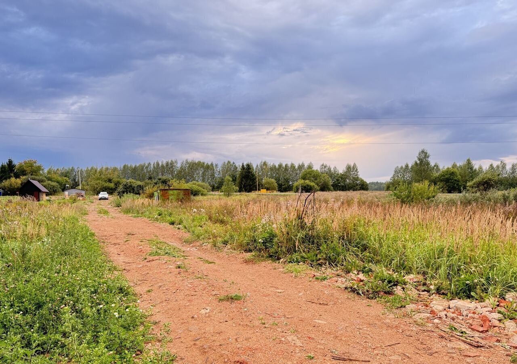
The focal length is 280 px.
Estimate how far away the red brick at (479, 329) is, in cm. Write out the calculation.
Edges: (470, 326), (487, 330)
Actual size ≈ 21.0 cm
Size in pixels = √((487 − 470)² + (330 − 326)²) = 17 px
Depth = focal length × actual size ÷ size in pixels = 280 × 21.0 ÷ 17 = 345.9 cm
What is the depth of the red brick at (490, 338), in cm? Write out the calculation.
Edges: (483, 337), (499, 340)
Actual size ≈ 18.5 cm
Size in pixels = √((499 − 483)² + (340 − 337)²) = 16 px
Depth = focal length × actual size ÷ size in pixels = 280 × 18.5 ÷ 16 = 323.8 cm
